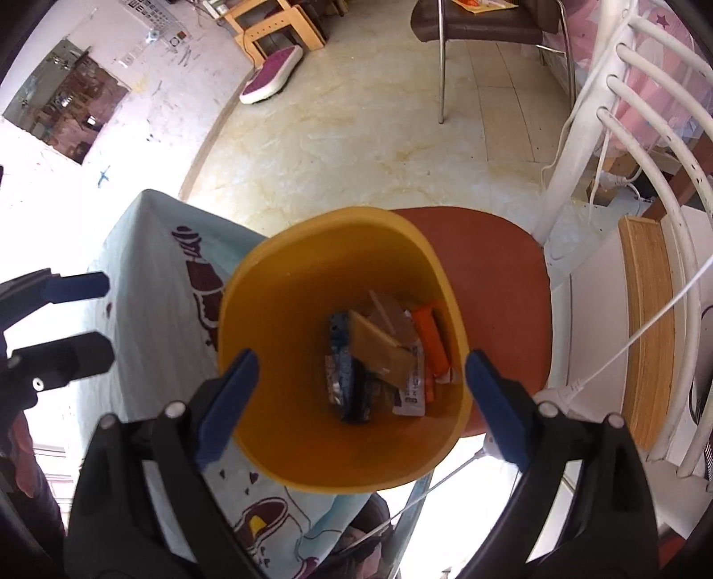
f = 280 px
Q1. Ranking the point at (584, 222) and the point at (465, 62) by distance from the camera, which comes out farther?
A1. The point at (465, 62).

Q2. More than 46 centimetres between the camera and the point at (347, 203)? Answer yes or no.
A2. Yes.

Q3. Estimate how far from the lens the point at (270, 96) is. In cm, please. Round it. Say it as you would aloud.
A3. One hundred fifty centimetres.

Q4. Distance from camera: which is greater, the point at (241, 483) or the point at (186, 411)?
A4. The point at (241, 483).

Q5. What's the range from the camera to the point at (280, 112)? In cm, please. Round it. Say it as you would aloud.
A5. One hundred thirty-eight centimetres.

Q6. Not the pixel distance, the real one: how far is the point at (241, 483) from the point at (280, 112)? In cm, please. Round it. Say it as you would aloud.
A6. One hundred seventy-four centimetres.

